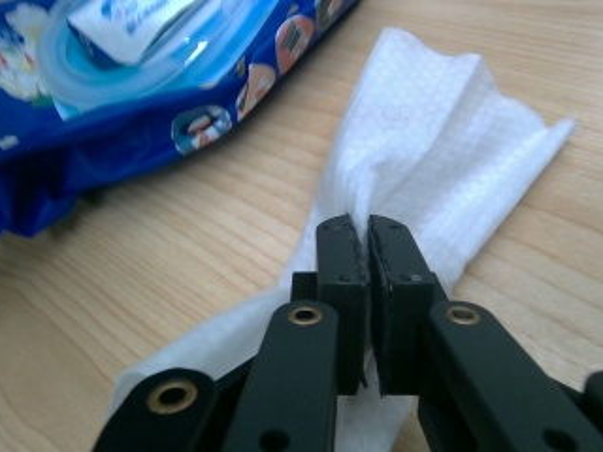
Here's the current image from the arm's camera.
<question>Which is at a greater distance from the camera, the spot at (336, 330) or the crumpled white wipe at pixel (436, 142)?</question>
<answer>The crumpled white wipe at pixel (436, 142)</answer>
<question>Estimate depth: the spot at (522, 264). A rough figure will do.</question>
<answer>About 4in</answer>
<question>Tell me the distance from the viewpoint to the spot at (400, 257). A rough figure will do.</question>
<answer>About 3in</answer>
<question>Please estimate how far the spot at (400, 257) lies from the crumpled white wipe at pixel (436, 142). A rough figure will do.</question>
<answer>About 2in</answer>
<question>What's the z-distance of the spot at (61, 72) from the camera? A rough figure will do.</question>
<answer>About 7in</answer>
<question>What's the depth to the spot at (377, 55)? A rough figure will do.</question>
<answer>About 5in</answer>
<question>camera to the spot at (325, 322) distance pls
A rough figure will do.</question>
<answer>About 3in</answer>
